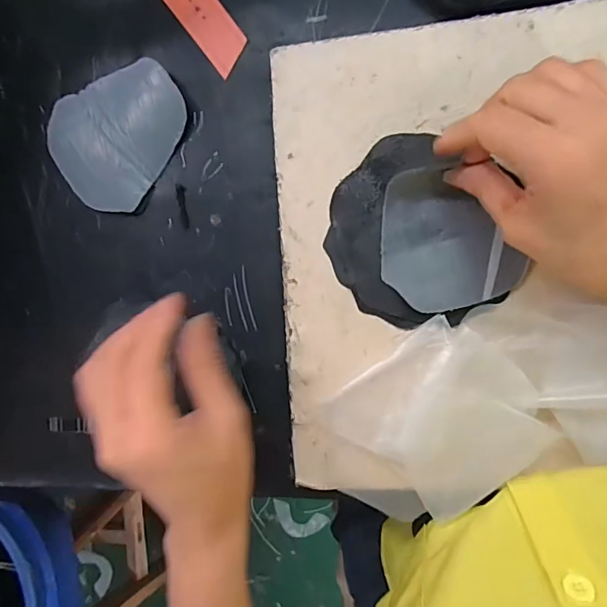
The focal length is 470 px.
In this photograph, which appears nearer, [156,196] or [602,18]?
[602,18]

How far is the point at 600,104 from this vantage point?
8.45 inches

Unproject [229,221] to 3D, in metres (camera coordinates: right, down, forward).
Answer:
(-0.055, -0.061, 0.344)

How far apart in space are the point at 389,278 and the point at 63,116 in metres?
0.278

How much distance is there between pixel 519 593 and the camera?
8.59 inches

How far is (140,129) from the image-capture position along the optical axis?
1.123ft

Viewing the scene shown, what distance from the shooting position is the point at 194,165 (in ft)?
1.132

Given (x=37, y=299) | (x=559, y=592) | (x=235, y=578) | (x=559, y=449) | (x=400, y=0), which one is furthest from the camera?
(x=37, y=299)

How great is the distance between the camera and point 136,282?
1.184 ft

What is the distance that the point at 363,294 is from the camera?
0.302m

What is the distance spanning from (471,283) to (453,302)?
16 millimetres

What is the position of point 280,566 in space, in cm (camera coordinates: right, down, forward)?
(-5.8, 64.9, 114.4)

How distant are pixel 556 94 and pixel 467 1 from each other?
120 millimetres

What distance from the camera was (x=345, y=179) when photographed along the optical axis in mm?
303

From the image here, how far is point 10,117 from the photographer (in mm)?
363

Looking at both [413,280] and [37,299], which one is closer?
[413,280]

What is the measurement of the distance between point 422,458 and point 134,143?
0.973 ft

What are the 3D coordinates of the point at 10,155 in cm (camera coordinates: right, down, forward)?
(-23.4, -11.8, 36.5)

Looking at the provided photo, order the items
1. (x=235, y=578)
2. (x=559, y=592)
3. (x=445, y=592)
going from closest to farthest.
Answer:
(x=559, y=592)
(x=445, y=592)
(x=235, y=578)

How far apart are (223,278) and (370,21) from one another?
207 mm

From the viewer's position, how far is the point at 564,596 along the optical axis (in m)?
0.208

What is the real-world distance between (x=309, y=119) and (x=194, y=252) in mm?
127

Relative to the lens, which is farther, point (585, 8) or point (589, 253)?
point (585, 8)
